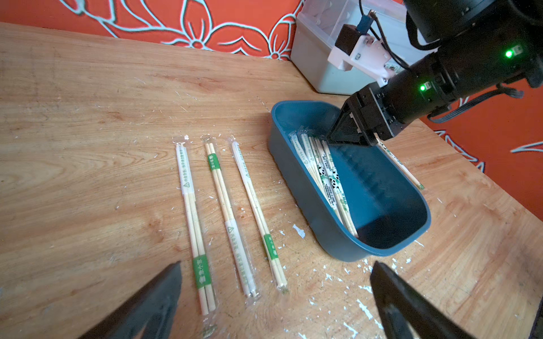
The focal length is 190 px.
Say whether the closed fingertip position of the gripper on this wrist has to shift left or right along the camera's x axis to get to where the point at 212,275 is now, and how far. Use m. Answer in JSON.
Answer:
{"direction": "left", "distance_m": 0.061}

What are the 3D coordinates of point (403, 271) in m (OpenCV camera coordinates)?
(0.177, 0.137, 0.258)

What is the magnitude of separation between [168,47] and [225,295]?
49.0 centimetres

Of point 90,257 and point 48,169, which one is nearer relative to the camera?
point 90,257

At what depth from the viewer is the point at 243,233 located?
0.226 meters

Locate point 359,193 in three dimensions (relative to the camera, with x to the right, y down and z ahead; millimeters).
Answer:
(145, 46, 322)

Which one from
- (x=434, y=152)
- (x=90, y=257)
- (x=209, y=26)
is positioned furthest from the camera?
(x=434, y=152)

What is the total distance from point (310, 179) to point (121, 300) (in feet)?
0.669

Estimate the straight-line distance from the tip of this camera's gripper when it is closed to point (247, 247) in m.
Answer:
0.131

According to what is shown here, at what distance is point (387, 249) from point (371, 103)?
157 mm

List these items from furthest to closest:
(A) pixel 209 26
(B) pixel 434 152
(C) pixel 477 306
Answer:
(B) pixel 434 152 > (A) pixel 209 26 > (C) pixel 477 306

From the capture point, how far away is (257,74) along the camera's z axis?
0.486 metres

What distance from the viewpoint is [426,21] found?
180mm

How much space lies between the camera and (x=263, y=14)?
0.514m

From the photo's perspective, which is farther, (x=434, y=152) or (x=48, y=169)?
(x=434, y=152)

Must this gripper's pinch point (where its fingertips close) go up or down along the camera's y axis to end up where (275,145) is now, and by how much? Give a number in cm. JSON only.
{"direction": "up", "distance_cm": 7.8}

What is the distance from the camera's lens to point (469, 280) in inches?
11.15

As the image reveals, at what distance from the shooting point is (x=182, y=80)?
1.235ft

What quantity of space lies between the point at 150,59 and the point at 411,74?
456 mm

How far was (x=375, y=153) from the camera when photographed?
0.313m

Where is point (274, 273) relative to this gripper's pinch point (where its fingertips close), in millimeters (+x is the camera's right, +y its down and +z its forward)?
(1, 61, 112)

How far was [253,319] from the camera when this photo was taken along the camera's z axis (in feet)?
0.585

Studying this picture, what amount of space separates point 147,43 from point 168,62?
0.255 ft

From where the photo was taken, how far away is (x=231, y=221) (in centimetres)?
22.6

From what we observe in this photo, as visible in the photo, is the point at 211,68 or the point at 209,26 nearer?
the point at 211,68

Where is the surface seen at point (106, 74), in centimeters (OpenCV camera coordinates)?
(-28.4, -14.4, 32.2)

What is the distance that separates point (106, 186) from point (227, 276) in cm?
16.4
